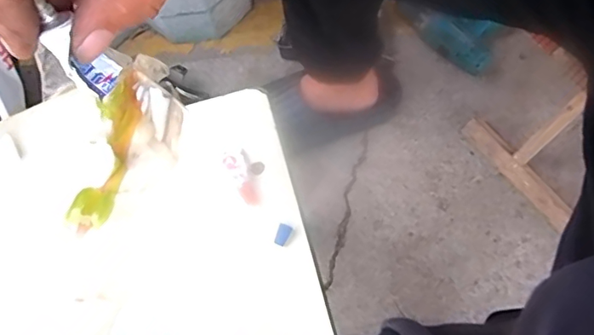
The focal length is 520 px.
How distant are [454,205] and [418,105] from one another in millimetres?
170

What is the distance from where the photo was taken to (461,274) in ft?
2.363

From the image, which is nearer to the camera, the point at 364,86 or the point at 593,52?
the point at 593,52

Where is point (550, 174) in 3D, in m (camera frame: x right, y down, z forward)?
(0.382, 0.010, 0.767)

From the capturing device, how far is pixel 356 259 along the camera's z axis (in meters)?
0.737

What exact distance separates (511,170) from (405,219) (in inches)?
6.53

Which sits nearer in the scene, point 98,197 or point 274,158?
point 98,197

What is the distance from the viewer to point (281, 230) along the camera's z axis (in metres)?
0.399

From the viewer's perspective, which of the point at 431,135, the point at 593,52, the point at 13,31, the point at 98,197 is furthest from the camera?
the point at 431,135

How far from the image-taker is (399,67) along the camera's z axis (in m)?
0.829

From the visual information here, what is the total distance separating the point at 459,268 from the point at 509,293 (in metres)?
0.074

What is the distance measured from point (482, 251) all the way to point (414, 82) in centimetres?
28.5

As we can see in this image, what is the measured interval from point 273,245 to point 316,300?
0.052m

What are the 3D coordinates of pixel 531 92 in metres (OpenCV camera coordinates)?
(0.373, -0.119, 0.806)

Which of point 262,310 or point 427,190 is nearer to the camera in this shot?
point 262,310

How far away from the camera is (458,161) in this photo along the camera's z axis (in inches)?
30.72

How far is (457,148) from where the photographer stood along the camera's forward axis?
2.584 ft

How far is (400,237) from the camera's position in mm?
745

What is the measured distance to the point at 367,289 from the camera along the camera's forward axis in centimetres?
72.5

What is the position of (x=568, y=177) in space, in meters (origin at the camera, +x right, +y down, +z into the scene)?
(0.407, 0.015, 0.763)

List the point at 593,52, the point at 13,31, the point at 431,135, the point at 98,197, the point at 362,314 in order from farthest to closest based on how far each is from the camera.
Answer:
the point at 431,135 → the point at 362,314 → the point at 593,52 → the point at 98,197 → the point at 13,31

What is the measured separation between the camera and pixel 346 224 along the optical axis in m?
0.758

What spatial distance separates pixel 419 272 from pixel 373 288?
0.070 metres
